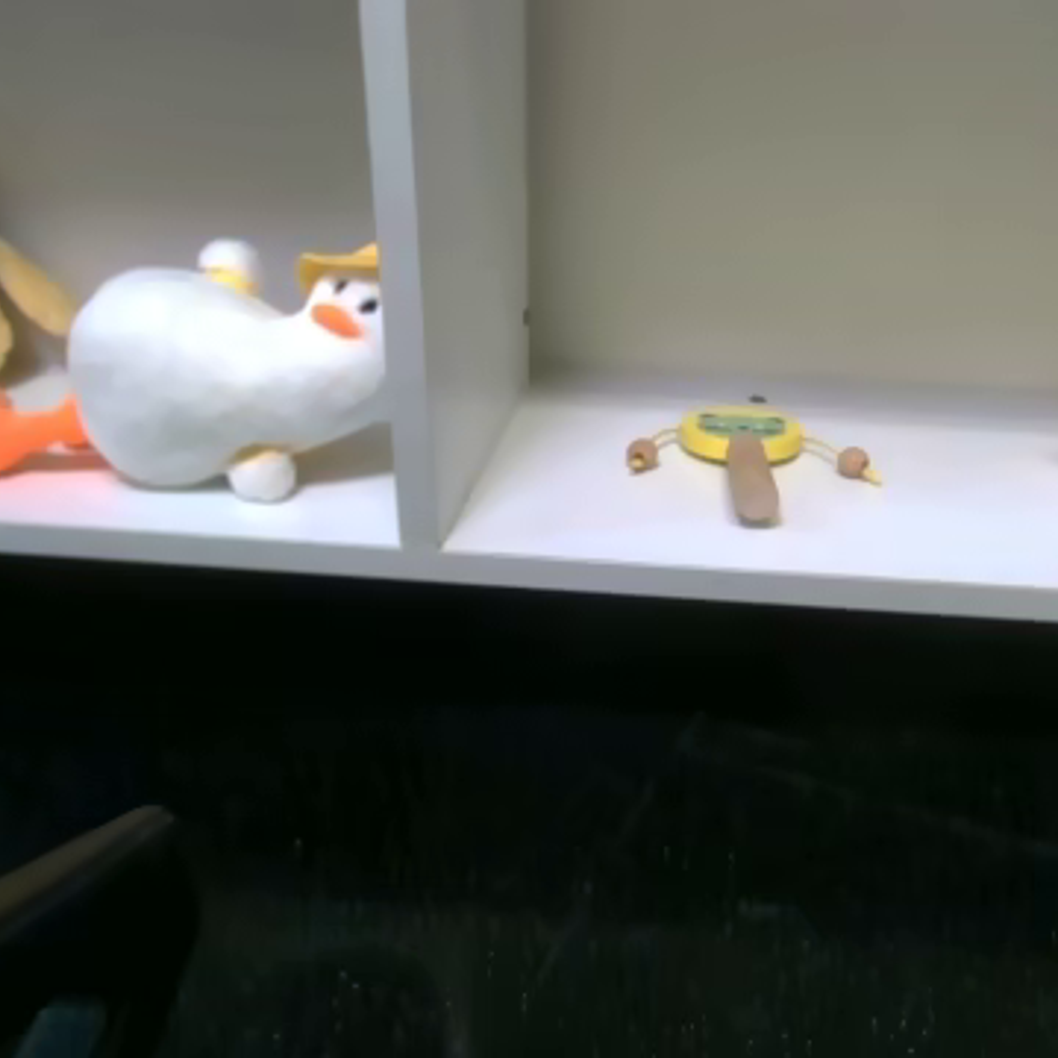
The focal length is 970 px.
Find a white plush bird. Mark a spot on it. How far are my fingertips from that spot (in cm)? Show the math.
Where the fingertips would meet: at (656, 834), depth ~ 9.9 cm
White plush bird: at (224, 383), depth ~ 31.6 cm
Ahead = object depth - fingertip depth = 31.6 - 9.9 = 21.7 cm
Right of the fingertips ~ -14.1 cm
Down from the fingertips ~ -8.2 cm
Straight-line distance = sqrt(ahead**2 + right**2 + down**2) = sqrt(21.7**2 + (-14.1)**2 + (-8.2)**2) = 27.1 cm
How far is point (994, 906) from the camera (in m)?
0.304
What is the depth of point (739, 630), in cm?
41.9
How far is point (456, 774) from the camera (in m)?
0.351
